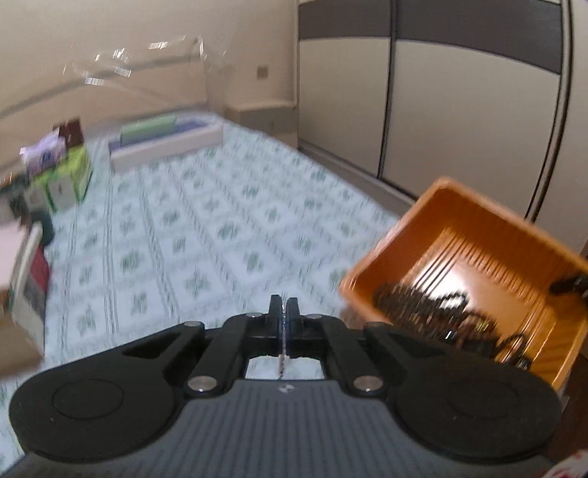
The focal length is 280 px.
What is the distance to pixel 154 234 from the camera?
0.46m

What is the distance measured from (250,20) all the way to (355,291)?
1993 mm

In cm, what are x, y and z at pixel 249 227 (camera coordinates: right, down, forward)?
(-7.6, -2.0, 48.4)

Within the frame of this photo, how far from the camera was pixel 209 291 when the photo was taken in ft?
1.19

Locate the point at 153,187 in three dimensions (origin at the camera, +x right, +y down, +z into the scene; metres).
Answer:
(-0.336, -0.122, 0.613)

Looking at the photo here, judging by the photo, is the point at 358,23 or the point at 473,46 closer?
the point at 473,46

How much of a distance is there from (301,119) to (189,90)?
87.6cm

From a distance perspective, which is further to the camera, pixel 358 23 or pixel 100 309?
pixel 358 23

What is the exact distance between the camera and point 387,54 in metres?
1.19

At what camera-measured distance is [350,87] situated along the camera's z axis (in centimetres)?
149.9

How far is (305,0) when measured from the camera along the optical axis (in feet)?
4.81

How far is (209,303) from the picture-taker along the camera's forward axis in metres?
0.34

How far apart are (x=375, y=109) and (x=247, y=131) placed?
831 mm

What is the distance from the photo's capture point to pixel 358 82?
1.43 metres

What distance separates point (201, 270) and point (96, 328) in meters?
0.18

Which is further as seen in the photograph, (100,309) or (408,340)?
(100,309)

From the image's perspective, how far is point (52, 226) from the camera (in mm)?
446
